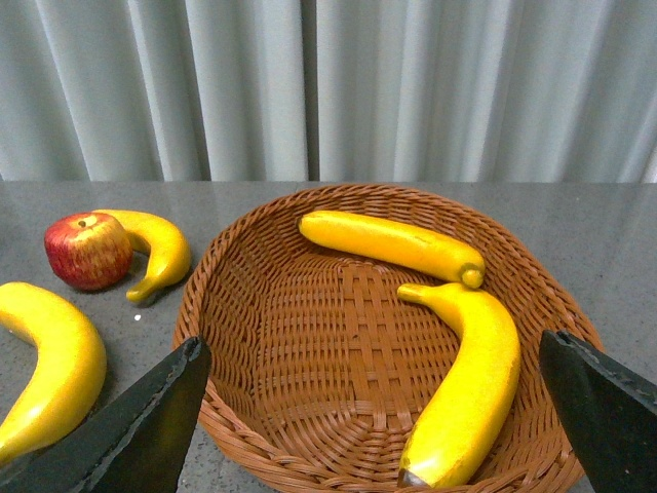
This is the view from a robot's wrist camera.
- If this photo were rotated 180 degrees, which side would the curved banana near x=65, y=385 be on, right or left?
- Right.
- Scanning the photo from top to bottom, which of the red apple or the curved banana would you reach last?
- The curved banana.
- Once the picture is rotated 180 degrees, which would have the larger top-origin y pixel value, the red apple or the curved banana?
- The red apple.
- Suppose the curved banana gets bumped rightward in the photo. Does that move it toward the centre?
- Yes.
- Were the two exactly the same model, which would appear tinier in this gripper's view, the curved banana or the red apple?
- The red apple.
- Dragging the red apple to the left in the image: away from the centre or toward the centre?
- Away from the centre.
